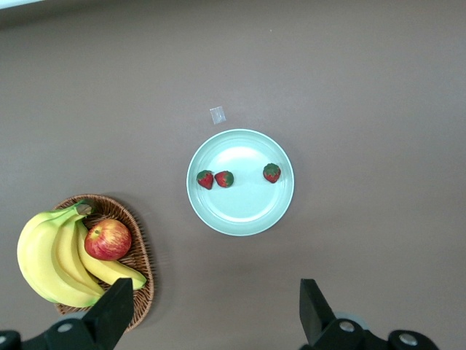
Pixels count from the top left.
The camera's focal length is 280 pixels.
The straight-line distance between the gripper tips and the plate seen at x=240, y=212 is 37.7 centimetres.
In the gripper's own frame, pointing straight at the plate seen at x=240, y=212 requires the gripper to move down.
